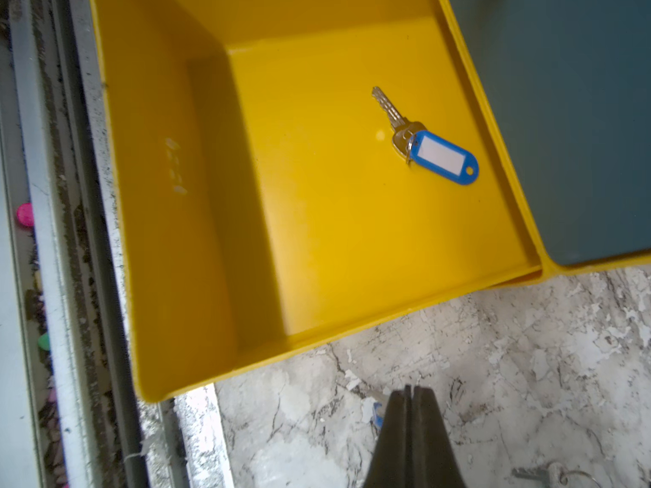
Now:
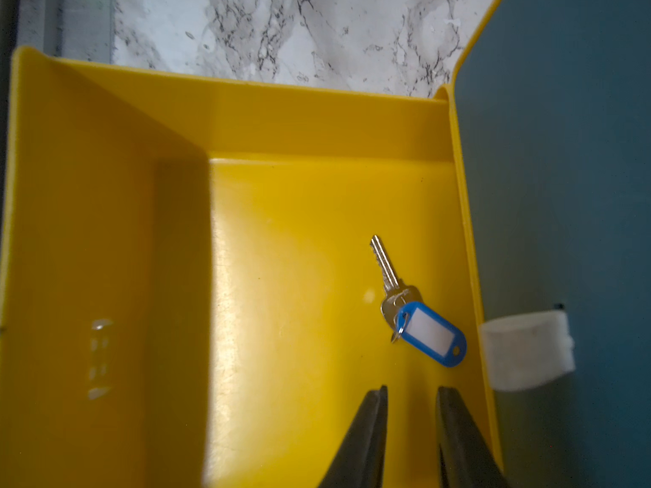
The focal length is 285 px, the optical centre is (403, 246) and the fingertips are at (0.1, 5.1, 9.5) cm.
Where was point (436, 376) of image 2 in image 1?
[454, 194]
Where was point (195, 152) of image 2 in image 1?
[216, 47]
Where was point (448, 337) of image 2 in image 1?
[459, 159]
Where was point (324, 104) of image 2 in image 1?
out of view
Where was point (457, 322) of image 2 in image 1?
[465, 145]
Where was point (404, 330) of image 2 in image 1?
[416, 155]
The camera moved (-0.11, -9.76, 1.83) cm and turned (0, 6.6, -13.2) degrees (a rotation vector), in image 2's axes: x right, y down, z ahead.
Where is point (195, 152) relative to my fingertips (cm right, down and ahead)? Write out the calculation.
In image 1: (216, 47)
Lens distortion: small
Without the rotation = (216, 47) rotated by (0, -6.6, 13.2) degrees = (222, -13)
Parallax in y = -13 − 152 = -165 px
Pixels from centre = -13 − 246 = -259 px
Depth = (focal length × move down − pixels from centre × move ahead) ÷ parallax = (285 × (-9.76) − (-259) × 1.83) ÷ (-165) = (-2781.6 − (-473.97)) ÷ (-165) = -2307.63 ÷ (-165) = 14.0 cm
Right of the camera ≈ -10.3 cm
Down from the camera ≈ -4.3 cm
Offset = (right, down, depth) − fingertips = (-10.3, -4.3, 14.0) − (0.1, 5.1, 9.5) = (-10.4, -9.4, 4.5) cm
Between the fingers? no
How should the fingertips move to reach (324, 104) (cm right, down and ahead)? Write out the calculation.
In image 1: out of view, so can't triangulate
Estimated depth ≈ 12.1 cm
Right of the camera ≈ -3.4 cm
Down from the camera ≈ -5.6 cm
Offset = (right, down, depth) − fingertips = (-3.4, -5.6, 12.1) − (0.1, 5.1, 9.5) = (-3.5, -10.7, 2.6) cm
Between the fingers? no
